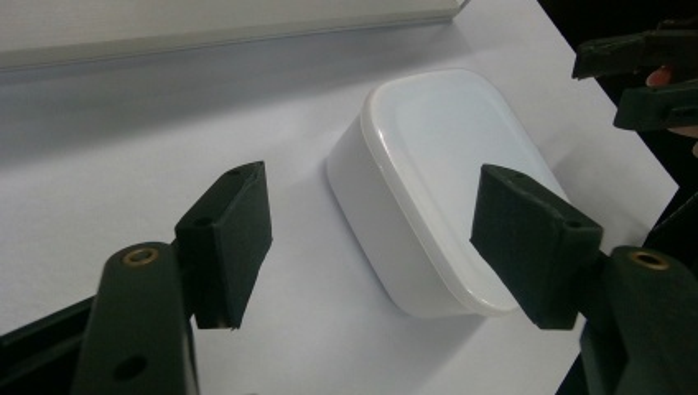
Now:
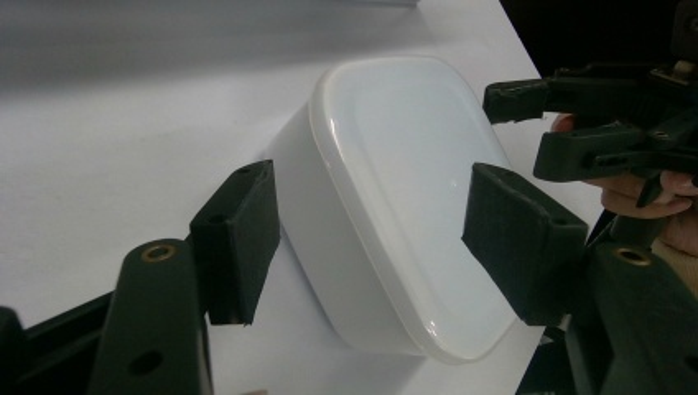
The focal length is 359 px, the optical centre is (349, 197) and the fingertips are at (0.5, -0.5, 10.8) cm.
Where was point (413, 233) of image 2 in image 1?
[453, 217]
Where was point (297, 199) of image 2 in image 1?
[356, 196]
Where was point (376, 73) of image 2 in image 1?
[412, 88]
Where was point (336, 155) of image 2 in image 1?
[387, 159]
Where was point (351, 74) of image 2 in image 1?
[393, 90]
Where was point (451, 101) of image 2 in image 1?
[483, 105]
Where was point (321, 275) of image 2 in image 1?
[380, 256]
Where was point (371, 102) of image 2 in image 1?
[410, 112]
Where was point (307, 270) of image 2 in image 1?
[367, 254]
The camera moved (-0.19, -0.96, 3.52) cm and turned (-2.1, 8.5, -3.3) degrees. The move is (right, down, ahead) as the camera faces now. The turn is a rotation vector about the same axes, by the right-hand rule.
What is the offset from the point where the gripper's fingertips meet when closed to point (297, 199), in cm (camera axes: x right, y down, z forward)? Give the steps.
In image 1: (356, 196)
Lens distortion: small, but the point shifts too little to triangulate reliably
Depth by eye ≈ 14.9 cm
Right of the camera = (x - centre x) * depth / focal length = (297 - 349) * 14.9 / 359 = -2.2 cm
Down from the camera = (y - centre y) * depth / focal length = (199 - 197) * 14.9 / 359 = 0.1 cm
Offset = (right, down, depth) - fingertips = (-2.2, 0.1, 14.9) - (0.5, -0.5, 10.8) = (-2.7, 0.6, 4.1) cm
Between the fingers? no
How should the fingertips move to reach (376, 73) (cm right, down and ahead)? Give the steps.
In image 1: (412, 88)
Lens distortion: small, but the point shifts too little to triangulate reliably
Depth by eye ≈ 14.6 cm
Right of the camera = (x - centre x) * depth / focal length = (376 - 349) * 14.6 / 359 = 1.1 cm
Down from the camera = (y - centre y) * depth / focal length = (73 - 197) * 14.6 / 359 = -5.0 cm
Offset = (right, down, depth) - fingertips = (1.1, -5.0, 14.6) - (0.5, -0.5, 10.8) = (0.6, -4.5, 3.8) cm
Between the fingers? no
